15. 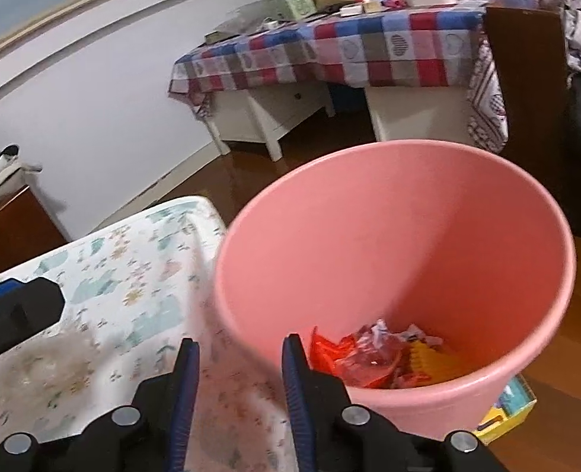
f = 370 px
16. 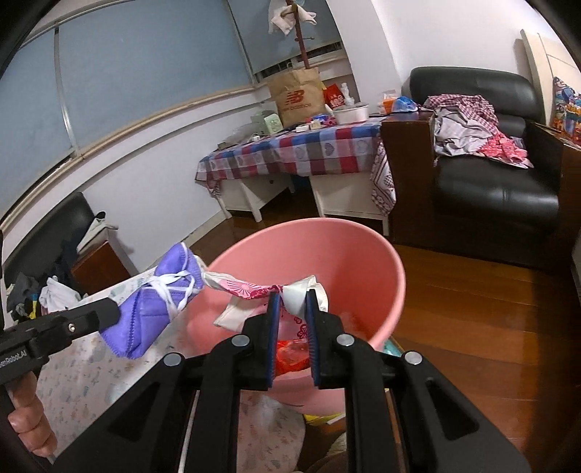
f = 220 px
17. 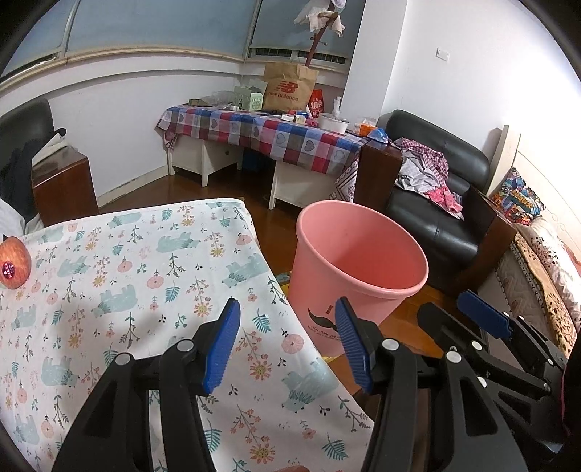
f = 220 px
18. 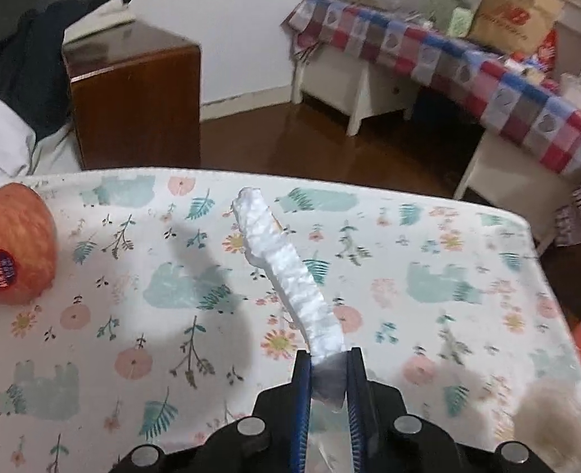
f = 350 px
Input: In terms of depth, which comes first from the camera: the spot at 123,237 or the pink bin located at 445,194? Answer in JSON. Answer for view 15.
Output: {"answer": "pink bin located at 445,194"}
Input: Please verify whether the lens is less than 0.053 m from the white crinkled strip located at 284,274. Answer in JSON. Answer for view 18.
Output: {"answer": false}
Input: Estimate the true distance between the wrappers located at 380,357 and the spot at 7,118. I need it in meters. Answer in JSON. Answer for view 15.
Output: {"answer_m": 1.451}
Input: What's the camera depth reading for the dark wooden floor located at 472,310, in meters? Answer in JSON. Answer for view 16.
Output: {"answer_m": 0.551}
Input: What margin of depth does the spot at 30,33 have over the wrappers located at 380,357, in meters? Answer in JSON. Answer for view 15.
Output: {"answer_m": 0.607}
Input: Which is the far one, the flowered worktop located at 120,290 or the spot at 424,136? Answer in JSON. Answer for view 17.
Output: {"answer": "spot at 424,136"}
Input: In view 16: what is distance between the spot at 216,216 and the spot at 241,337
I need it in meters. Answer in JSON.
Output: {"answer_m": 1.763}
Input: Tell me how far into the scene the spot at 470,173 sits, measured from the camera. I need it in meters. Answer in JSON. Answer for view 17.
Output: {"answer_m": 1.043}
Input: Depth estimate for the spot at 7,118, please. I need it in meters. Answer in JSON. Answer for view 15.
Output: {"answer_m": 1.024}
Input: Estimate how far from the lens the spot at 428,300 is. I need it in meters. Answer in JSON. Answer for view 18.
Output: {"answer_m": 0.233}
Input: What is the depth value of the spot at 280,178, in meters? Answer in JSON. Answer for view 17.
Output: {"answer_m": 1.214}
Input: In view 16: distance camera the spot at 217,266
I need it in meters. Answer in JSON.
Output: {"answer_m": 0.274}
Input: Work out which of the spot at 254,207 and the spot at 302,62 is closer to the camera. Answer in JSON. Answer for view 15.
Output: {"answer": "spot at 254,207"}
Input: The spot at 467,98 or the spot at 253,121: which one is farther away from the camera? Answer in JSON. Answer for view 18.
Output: {"answer": "spot at 253,121"}
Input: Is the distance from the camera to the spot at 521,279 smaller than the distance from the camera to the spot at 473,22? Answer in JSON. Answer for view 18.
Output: {"answer": true}
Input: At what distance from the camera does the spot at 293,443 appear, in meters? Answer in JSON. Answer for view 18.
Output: {"answer_m": 0.072}
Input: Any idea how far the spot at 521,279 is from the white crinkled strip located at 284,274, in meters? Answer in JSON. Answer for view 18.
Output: {"answer_m": 0.239}
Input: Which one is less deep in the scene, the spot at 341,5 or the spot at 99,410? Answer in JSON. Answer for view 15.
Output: {"answer": "spot at 99,410"}
